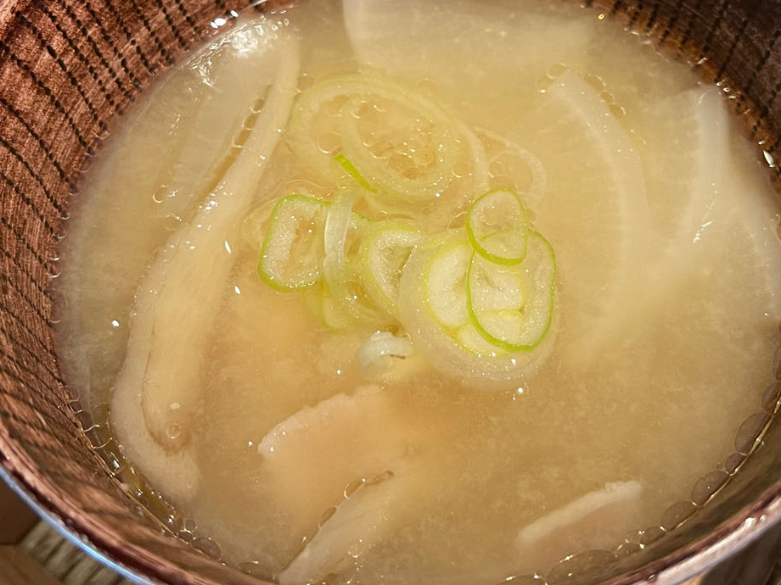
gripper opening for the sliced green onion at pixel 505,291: 1.2cm
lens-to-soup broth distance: 16.1cm
